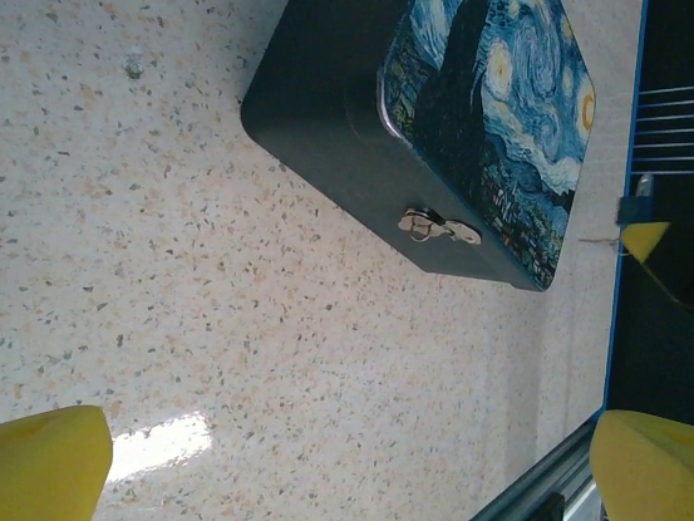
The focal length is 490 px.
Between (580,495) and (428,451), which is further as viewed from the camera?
(580,495)

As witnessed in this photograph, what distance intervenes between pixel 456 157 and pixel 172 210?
0.349 ft

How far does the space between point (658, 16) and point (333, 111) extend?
0.72 m

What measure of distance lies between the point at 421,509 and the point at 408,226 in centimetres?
21.3

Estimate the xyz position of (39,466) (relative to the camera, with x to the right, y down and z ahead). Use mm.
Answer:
(-47, 32, 74)

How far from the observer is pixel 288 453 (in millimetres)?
236

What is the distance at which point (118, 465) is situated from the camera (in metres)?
0.17

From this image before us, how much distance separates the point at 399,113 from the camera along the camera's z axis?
153mm

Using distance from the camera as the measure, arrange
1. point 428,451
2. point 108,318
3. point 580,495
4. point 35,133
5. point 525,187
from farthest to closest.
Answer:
point 580,495, point 428,451, point 525,187, point 108,318, point 35,133

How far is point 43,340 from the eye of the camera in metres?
0.15

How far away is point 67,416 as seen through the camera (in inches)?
3.29

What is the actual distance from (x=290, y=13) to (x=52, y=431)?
181mm

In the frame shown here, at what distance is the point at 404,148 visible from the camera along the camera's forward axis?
0.524 feet

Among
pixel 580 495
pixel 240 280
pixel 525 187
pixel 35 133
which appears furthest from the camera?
pixel 580 495

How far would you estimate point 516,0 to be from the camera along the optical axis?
20.2cm

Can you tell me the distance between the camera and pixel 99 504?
0.558 feet

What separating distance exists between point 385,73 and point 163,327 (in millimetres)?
119

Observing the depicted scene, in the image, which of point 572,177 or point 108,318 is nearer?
point 108,318

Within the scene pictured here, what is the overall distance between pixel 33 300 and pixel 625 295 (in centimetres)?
74.0

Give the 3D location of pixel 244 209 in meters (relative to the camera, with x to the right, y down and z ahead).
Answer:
(-0.043, -0.021, 0.203)

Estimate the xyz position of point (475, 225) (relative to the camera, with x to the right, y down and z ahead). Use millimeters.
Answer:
(53, -15, 202)

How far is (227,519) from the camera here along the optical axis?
213mm

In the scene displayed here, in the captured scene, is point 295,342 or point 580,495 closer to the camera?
point 295,342
